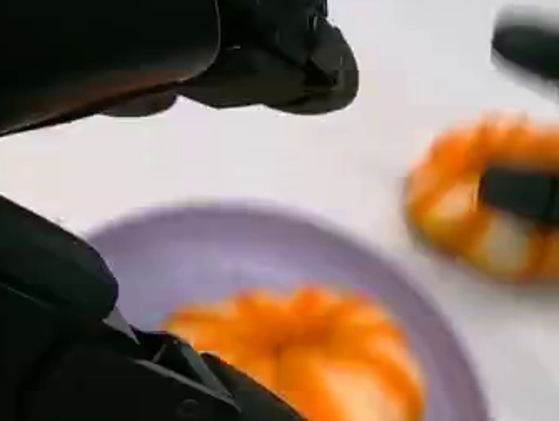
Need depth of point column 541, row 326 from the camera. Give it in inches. about 12 in
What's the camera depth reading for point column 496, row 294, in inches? about 13 in
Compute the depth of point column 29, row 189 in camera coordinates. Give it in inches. about 13 in
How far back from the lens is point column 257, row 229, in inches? about 13 in
